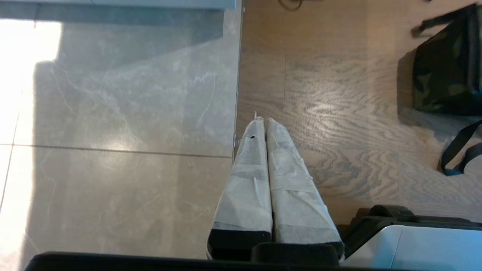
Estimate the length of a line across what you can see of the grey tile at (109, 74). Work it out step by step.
Actual size ≈ 58.4 cm
Edge pixels: (35, 70), (236, 82)
Apparent size = √((236 − 35)² + (82 − 70)²) = 201 px
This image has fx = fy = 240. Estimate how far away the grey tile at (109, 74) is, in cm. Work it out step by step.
Depth = focal length × actual size / apparent size = 240 × 58.4 / 201 = 69.7 cm
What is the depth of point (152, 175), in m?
0.64
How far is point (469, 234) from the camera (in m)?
0.37
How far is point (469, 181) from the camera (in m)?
0.63
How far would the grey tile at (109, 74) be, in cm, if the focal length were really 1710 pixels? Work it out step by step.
Depth = focal length × actual size / apparent size = 1710 × 58.4 / 201 = 496.8 cm
